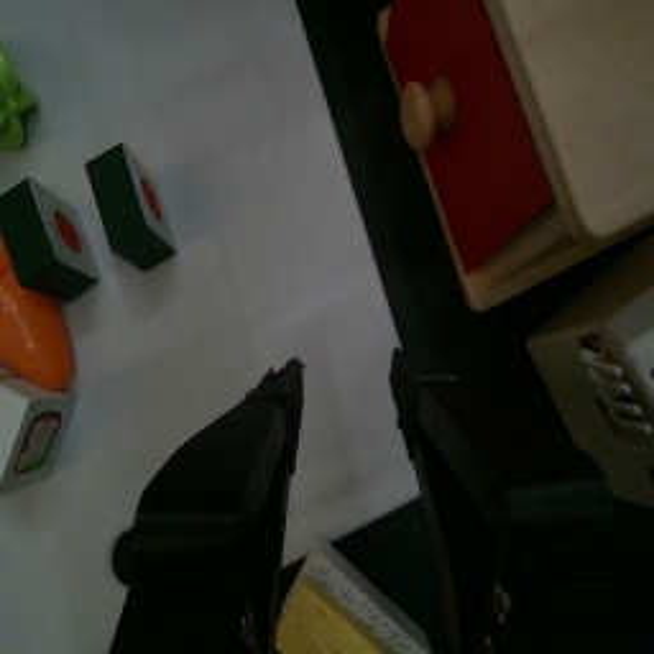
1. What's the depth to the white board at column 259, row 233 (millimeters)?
roughly 234 mm
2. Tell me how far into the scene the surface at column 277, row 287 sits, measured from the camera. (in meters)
roughly 0.23 m
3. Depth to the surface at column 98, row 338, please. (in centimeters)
roughly 23 cm
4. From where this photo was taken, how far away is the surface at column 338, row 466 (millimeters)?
roughly 220 mm
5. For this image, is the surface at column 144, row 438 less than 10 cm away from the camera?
no
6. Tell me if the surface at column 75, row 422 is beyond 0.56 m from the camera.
no
